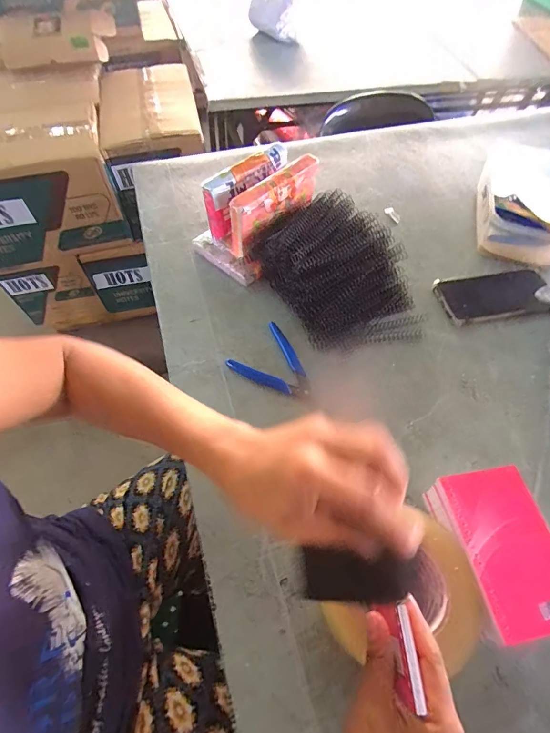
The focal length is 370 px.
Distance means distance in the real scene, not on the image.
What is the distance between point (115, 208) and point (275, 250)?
2.822 feet

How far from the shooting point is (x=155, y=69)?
4.463 ft

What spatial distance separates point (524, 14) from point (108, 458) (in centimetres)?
268.1

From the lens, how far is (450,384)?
476mm

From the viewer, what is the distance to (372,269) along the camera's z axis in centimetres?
52.8

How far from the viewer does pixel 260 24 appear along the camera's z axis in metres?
1.47

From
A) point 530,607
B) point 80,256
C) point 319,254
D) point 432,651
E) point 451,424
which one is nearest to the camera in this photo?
point 432,651

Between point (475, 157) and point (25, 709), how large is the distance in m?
1.00

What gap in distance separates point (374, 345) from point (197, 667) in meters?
0.45

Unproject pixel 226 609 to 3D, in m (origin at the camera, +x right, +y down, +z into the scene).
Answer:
(-0.045, 0.226, 0.343)

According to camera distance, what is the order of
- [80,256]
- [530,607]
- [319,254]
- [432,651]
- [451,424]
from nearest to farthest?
[432,651] → [530,607] → [451,424] → [319,254] → [80,256]

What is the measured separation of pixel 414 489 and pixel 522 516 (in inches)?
3.90

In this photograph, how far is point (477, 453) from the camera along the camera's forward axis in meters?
0.43

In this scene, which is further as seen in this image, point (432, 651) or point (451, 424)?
point (451, 424)

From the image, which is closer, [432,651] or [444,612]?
[432,651]

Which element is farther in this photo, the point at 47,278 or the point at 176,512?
the point at 47,278

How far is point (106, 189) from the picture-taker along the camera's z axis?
42.74 inches

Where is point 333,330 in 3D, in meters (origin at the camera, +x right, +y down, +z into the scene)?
(0.079, -0.048, 0.494)

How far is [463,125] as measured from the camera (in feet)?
2.73

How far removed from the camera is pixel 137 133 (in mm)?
1169

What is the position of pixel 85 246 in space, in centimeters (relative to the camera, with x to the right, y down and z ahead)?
(-62.7, -39.5, 121.6)

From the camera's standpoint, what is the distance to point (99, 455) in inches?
46.87

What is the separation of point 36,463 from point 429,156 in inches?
52.94
